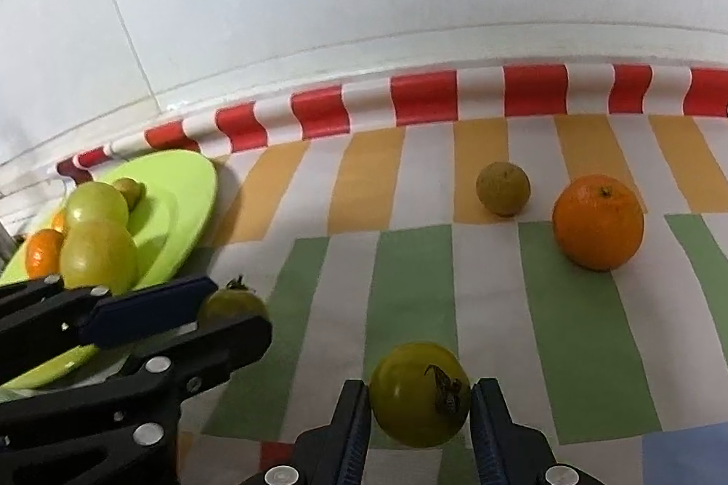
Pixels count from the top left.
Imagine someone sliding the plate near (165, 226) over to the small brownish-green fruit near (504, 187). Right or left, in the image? Right
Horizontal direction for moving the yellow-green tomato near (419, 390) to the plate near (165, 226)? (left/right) Left
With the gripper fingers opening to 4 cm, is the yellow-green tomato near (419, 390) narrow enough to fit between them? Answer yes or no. Yes
